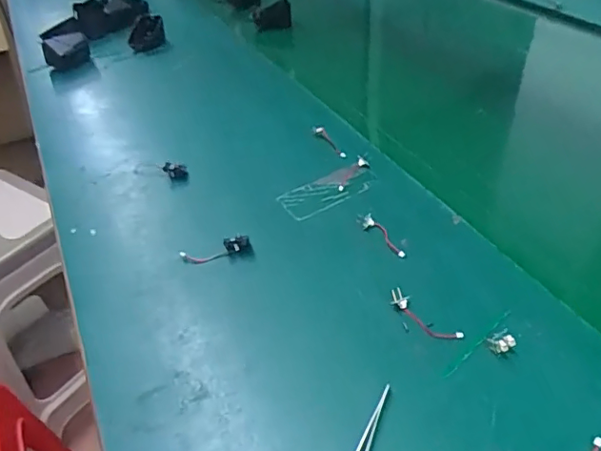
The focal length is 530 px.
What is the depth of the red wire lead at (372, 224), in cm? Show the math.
Endpoints: (362, 217), (404, 258)
Real size ≈ 5.2 cm
Size in pixels = √((404 - 362)² + (258 - 217)²) = 59 px
Depth = focal length × real size / size in pixels = 530 × 5.2 / 59 = 46.7 cm
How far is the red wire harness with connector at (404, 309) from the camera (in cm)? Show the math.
Endpoints: (390, 291), (459, 339)
Real size ≈ 6.4 cm
Size in pixels = √((459 - 390)² + (339 - 291)²) = 84 px
Depth = focal length × real size / size in pixels = 530 × 6.4 / 84 = 40.4 cm
